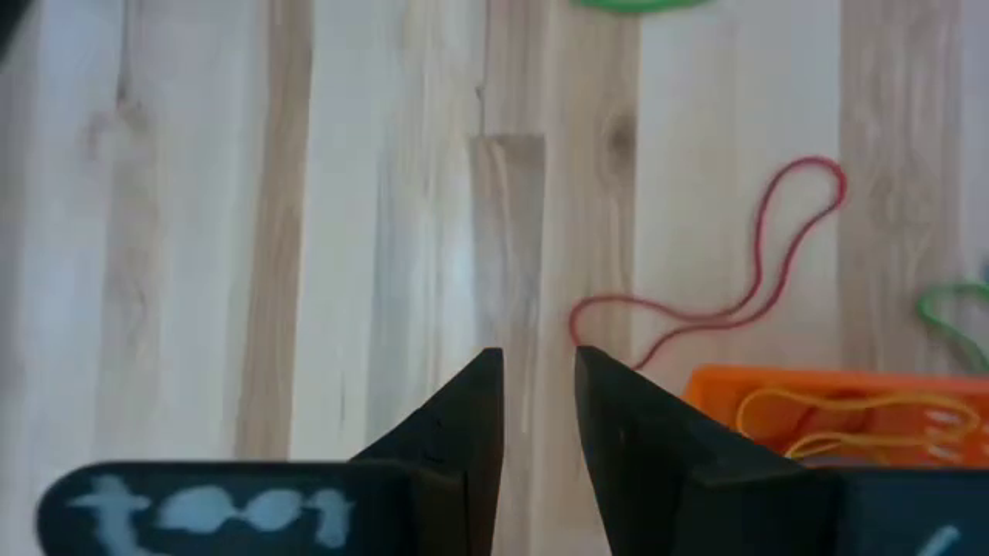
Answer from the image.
How far am I from the orange bin located at (784, 419), measured at the fingertips in mm? No need to be exact.
My estimate: 161 mm.
